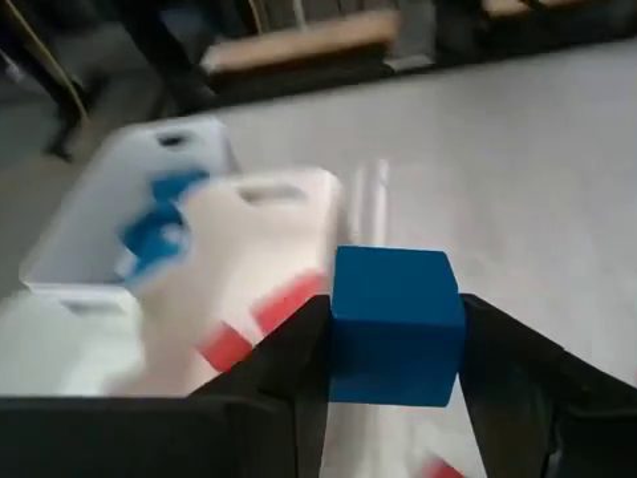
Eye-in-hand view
**Question:** I'd like the distance from the camera to the spot at <158, 150>. Round it.
**Answer:** 48 centimeters

**Question:** Is the spot at <279, 163> at a shallower depth than the spot at <453, 349>? Reply YES or NO.
**Answer:** NO

**Question:** Estimate depth: the spot at <344, 260>. Round it.
**Answer:** 11 centimeters

**Question:** Tell me the distance from the viewpoint to the spot at <138, 360>. Round it.
**Answer:** 31 centimeters

**Question:** is the spot at <218, 384> further away than 3.3 centimeters from cam
Reply YES or NO.
**Answer:** YES

